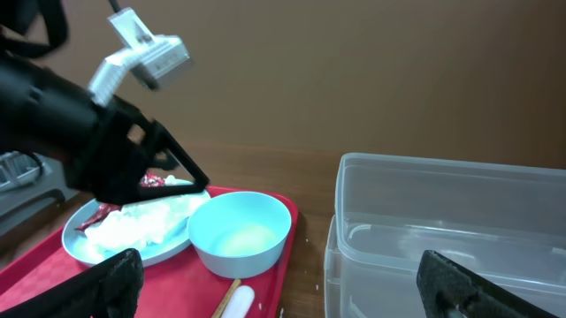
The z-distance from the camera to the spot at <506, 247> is 35.6 cm.
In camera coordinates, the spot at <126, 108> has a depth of 20.8 cm.
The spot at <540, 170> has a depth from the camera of 32.9 cm.
